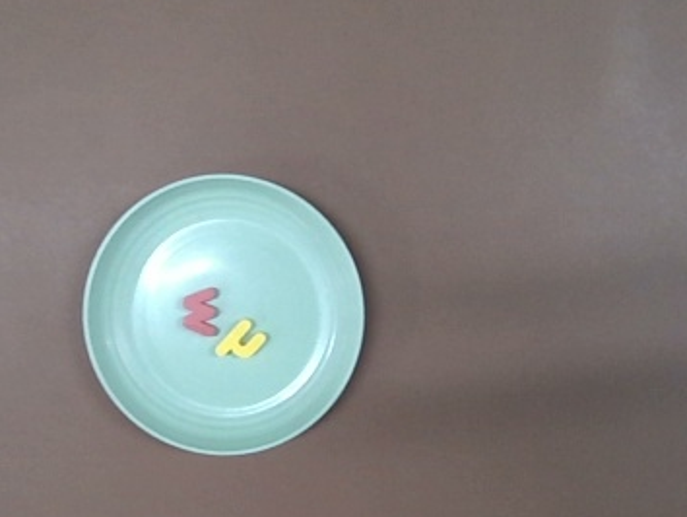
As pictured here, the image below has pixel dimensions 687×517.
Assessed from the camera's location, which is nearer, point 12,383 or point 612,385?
point 12,383

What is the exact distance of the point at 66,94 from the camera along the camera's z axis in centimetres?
54.4

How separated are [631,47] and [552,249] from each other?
15.0 centimetres

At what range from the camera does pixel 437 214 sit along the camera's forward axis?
22.23 inches

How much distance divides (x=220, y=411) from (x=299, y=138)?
20.6cm

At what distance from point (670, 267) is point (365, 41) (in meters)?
0.274

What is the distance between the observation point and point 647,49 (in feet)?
1.891

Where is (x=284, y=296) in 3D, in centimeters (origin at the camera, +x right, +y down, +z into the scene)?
(-4.4, 2.8, 54.8)

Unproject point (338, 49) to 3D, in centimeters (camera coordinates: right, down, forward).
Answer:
(-0.6, -14.7, 55.9)

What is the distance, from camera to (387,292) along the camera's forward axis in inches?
22.11

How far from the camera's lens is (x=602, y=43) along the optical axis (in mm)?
574

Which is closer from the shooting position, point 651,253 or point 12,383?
point 12,383

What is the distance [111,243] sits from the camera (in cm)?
52.4

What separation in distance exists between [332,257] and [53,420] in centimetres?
24.5

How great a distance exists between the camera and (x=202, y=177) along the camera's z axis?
524 mm

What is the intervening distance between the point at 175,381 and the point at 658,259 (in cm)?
36.3

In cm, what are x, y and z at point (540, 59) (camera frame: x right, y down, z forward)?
(13.6, -13.9, 57.0)

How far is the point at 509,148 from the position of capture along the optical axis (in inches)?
22.38

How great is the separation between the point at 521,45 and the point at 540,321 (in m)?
0.197

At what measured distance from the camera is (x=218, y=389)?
0.544m
